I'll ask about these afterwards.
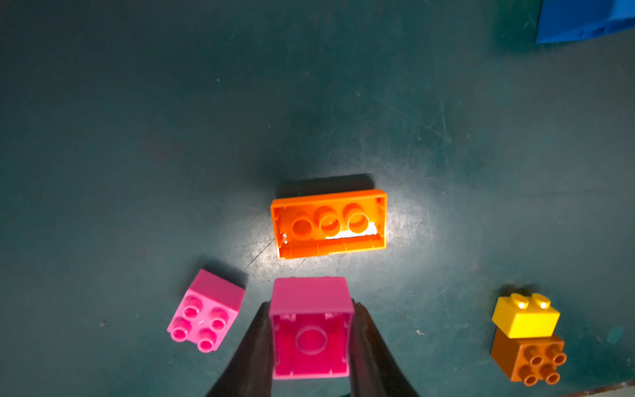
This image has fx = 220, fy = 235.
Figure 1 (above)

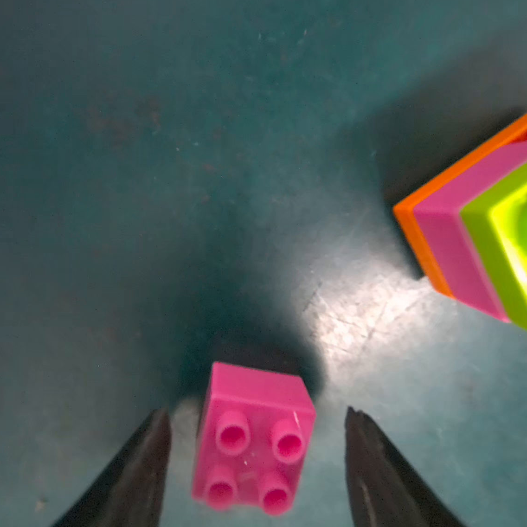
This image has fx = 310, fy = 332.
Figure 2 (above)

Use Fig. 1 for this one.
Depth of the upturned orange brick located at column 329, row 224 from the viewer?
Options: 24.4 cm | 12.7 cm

12.7 cm

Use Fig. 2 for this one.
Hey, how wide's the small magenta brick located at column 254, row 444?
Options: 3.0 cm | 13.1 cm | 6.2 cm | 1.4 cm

3.0 cm

